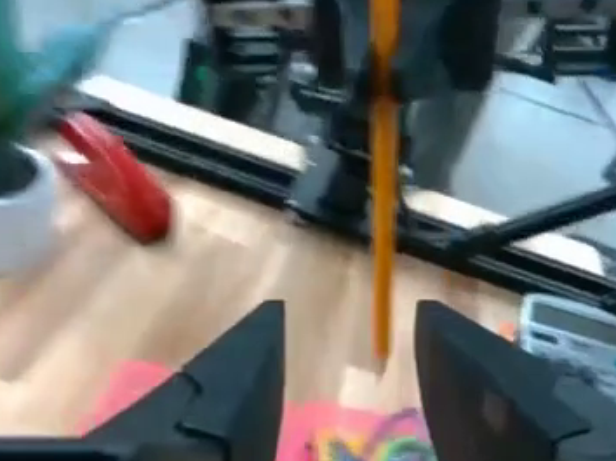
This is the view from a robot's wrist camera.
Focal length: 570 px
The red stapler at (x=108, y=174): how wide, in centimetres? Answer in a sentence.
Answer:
The real width of the red stapler at (x=108, y=174) is roughly 6.1 cm.
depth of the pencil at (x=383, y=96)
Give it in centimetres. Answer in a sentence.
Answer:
The estimated depth of the pencil at (x=383, y=96) from the camera is 24.5 cm.
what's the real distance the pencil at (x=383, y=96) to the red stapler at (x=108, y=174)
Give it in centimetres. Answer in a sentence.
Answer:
The pencil at (x=383, y=96) and the red stapler at (x=108, y=174) sit about 40.3 cm from each other.
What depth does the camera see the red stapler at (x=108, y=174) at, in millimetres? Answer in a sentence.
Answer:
The camera is separated from the red stapler at (x=108, y=174) by 572 mm.
